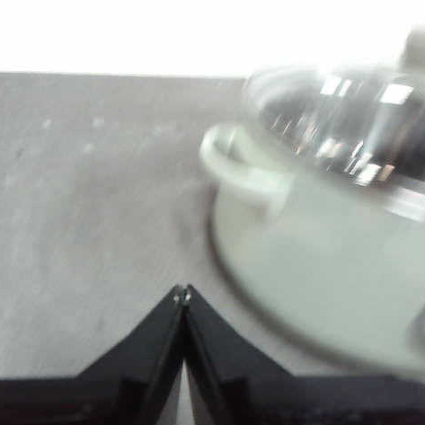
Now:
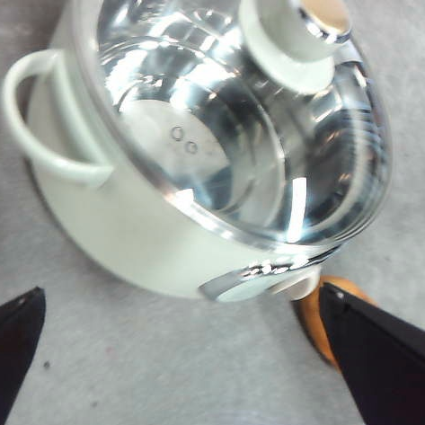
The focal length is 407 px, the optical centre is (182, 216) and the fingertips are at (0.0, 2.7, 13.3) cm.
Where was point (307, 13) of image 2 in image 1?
out of view
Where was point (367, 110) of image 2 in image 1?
out of view
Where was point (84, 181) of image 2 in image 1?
[264, 199]
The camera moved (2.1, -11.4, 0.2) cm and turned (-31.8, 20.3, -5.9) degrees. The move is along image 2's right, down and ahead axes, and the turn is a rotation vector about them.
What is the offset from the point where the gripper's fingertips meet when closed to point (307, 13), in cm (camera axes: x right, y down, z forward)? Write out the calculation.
Match in image 1: out of view, so can't triangulate
Estimated depth: about 20.5 cm
Right of the camera: about 6.2 cm
Down from the camera: about -10.1 cm
Offset = (right, down, depth) - fingertips = (6.2, -10.1, 20.5) - (0.0, 2.7, 13.3) = (6.2, -12.8, 7.2) cm
Would closing now pinch that exact spot? no
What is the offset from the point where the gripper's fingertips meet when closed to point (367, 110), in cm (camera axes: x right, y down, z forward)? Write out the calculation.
Match in image 1: out of view, so can't triangulate
Estimated depth: about 31.7 cm
Right of the camera = (x - centre x) * depth / focal length = (367 - 182) * 31.7 / 407 = 14.4 cm
Down from the camera = (y - centre y) * depth / focal length = (110 - 216) * 31.7 / 407 = -8.3 cm
Offset = (right, down, depth) - fingertips = (14.4, -8.3, 31.7) - (0.0, 2.7, 13.3) = (14.4, -11.0, 18.4) cm
Would closing now pinch that exact spot? no
